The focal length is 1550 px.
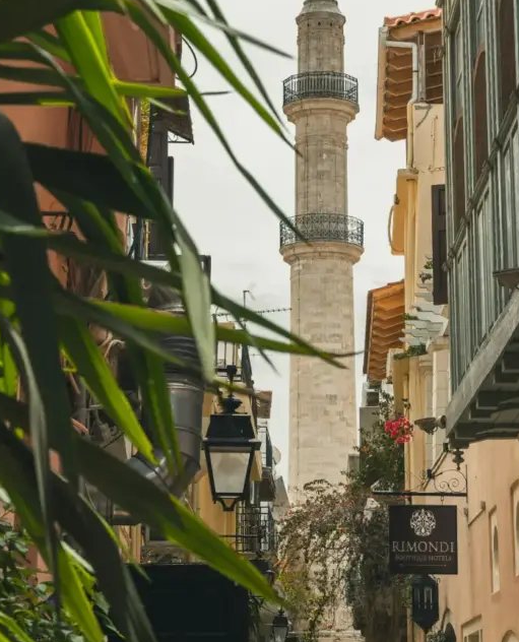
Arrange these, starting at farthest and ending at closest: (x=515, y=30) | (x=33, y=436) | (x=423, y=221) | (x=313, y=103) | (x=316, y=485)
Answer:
(x=313, y=103), (x=316, y=485), (x=423, y=221), (x=515, y=30), (x=33, y=436)

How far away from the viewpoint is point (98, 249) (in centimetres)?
249

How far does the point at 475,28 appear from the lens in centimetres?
1203

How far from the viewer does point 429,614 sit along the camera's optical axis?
936 inches

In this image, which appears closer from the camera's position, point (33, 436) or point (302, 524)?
point (33, 436)

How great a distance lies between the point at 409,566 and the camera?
57.7ft

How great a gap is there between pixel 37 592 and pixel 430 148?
63.6ft

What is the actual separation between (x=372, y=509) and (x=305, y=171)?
32.1 m

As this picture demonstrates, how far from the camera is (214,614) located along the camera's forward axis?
33.7 feet

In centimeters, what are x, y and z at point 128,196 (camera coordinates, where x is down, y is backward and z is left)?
(-20, -256, 22)

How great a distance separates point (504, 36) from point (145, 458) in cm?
801

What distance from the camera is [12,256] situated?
2.18 m

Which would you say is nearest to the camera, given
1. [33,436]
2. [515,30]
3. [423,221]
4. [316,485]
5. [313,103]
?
[33,436]

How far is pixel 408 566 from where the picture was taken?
17576 millimetres

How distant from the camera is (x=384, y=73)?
26.6 metres

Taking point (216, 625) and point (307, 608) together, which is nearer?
point (216, 625)

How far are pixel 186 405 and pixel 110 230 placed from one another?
7.51 m

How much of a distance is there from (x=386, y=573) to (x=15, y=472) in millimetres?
24934

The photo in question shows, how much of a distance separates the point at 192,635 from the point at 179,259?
8.17 metres

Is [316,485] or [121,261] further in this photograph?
[316,485]

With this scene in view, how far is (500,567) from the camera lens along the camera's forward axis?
16156mm

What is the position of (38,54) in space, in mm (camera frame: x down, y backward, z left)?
(-446, -2612, 370)

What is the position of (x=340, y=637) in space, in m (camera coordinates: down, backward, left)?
(11.34, -55.56, -2.91)
